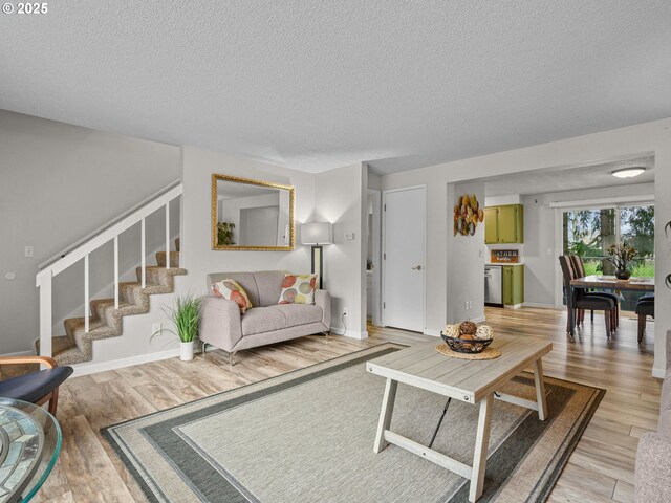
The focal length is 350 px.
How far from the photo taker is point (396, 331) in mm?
4965

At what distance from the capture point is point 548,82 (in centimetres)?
243

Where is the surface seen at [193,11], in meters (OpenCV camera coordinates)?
(-0.69, -1.17, 1.71)

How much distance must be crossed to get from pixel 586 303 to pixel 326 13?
492 centimetres

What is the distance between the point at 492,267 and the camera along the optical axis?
722cm

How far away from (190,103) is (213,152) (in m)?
1.37

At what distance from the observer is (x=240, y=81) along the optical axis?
2.41 meters

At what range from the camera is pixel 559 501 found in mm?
1562

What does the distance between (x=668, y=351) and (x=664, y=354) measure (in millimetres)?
1371

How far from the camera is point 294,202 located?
493cm

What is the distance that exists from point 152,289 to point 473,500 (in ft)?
10.9

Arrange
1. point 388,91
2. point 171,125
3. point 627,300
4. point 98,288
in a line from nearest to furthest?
point 388,91, point 171,125, point 98,288, point 627,300

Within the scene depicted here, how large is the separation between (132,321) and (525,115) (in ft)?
13.5

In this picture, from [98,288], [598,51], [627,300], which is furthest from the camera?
[627,300]

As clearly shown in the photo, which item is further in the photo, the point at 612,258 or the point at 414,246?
the point at 612,258

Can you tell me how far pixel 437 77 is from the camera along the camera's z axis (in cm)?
235

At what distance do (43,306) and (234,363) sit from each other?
168cm

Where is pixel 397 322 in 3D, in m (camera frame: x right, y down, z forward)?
(0.91, 1.03, 5.13)

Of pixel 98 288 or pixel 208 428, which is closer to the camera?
pixel 208 428

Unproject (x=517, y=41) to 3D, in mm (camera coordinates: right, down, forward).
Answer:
(1006, -1163, 1946)

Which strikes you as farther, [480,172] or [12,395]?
[480,172]

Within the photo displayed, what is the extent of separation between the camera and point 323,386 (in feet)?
9.39

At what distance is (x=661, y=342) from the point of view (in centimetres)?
313
